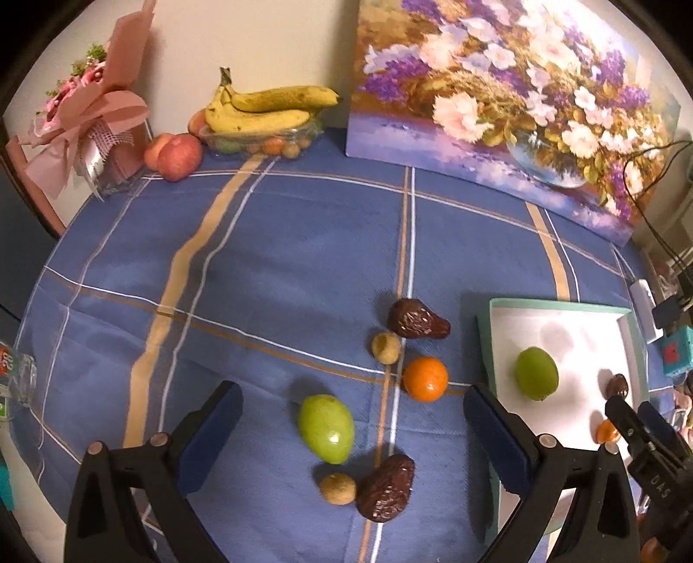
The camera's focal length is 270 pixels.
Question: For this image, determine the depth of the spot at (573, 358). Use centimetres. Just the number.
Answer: 21.3

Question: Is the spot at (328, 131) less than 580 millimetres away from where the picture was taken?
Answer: Yes

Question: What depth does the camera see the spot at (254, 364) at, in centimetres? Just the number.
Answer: 20.3

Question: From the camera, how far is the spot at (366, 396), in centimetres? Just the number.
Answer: 19.7

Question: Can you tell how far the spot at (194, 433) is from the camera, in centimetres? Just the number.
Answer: 6.6

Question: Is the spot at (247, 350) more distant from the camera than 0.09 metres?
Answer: Yes

